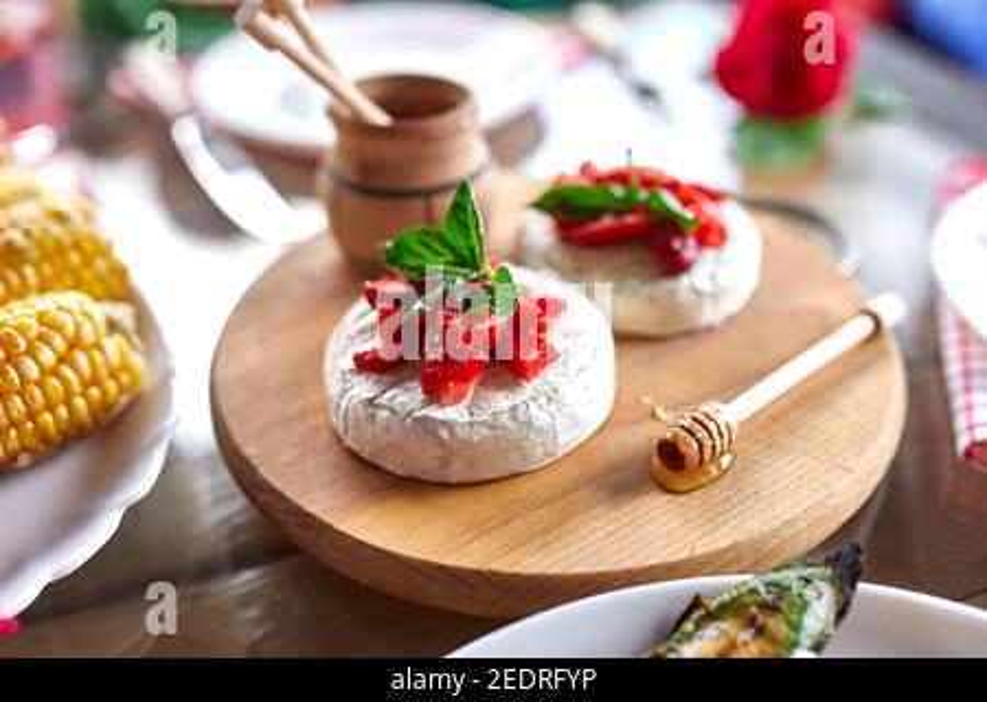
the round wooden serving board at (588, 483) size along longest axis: 27.8 cm
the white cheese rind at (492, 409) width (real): 11.7 cm
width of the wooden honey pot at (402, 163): 9.1 cm
